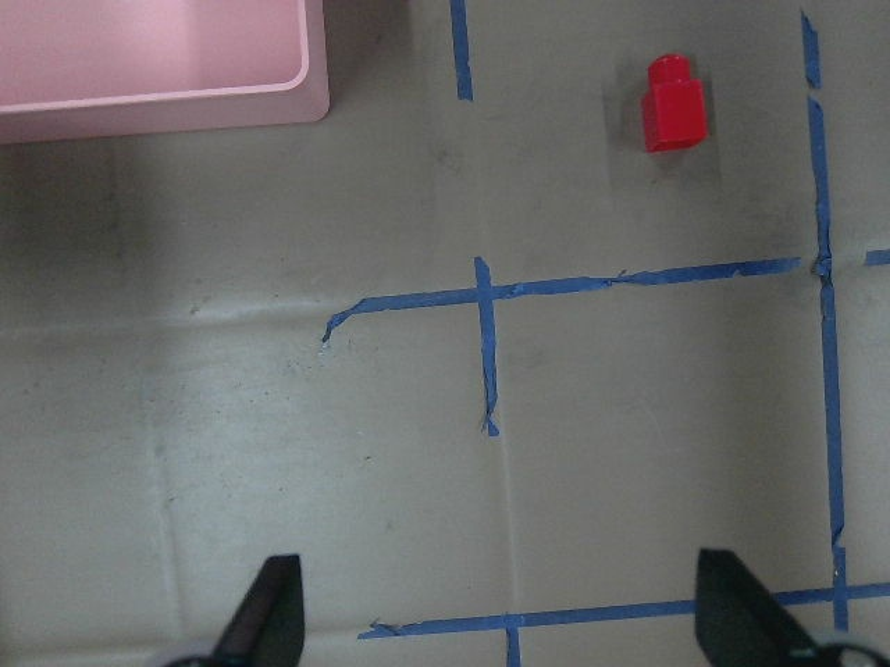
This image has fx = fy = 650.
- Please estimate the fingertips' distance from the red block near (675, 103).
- 13.9 in
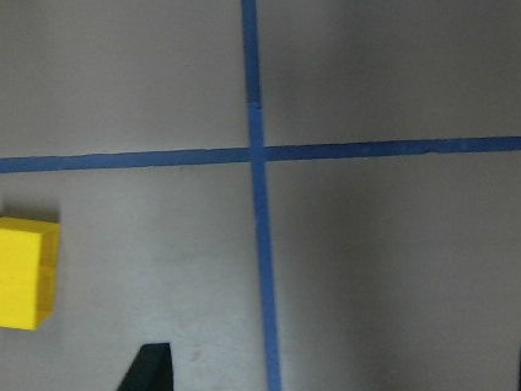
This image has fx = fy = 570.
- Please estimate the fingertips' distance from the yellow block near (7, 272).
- 10.8 in
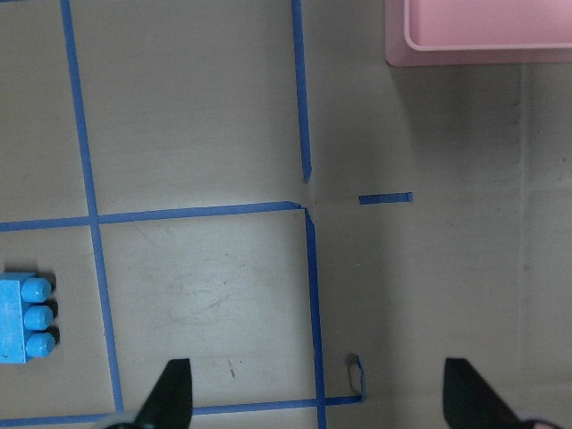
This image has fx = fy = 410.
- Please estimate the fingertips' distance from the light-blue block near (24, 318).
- 16.5 in
